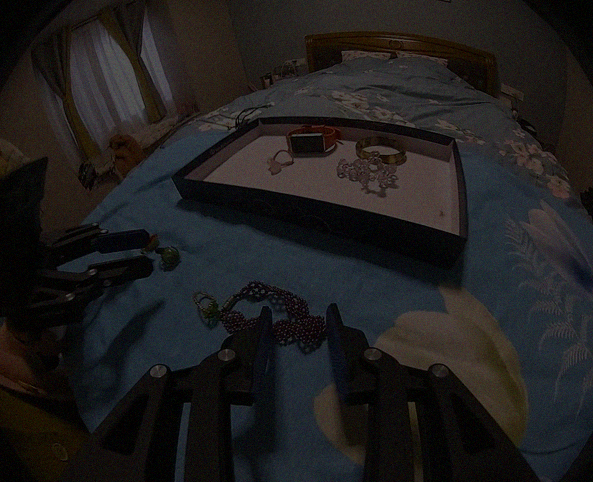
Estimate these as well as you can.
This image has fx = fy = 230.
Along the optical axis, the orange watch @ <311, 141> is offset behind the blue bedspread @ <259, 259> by 79 millimeters.
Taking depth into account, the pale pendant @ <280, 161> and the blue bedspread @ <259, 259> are 151 millimeters apart.
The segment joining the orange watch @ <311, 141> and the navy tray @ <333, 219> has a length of 145 millimeters.
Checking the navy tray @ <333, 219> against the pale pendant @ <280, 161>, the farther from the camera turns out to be the pale pendant.
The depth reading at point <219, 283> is 160 millimeters.
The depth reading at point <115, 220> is 263 millimeters.
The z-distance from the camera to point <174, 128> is 1781 millimeters.
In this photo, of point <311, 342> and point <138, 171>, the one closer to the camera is point <311, 342>.
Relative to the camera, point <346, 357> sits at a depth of 79 millimeters.
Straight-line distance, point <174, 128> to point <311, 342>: 2474 millimeters.
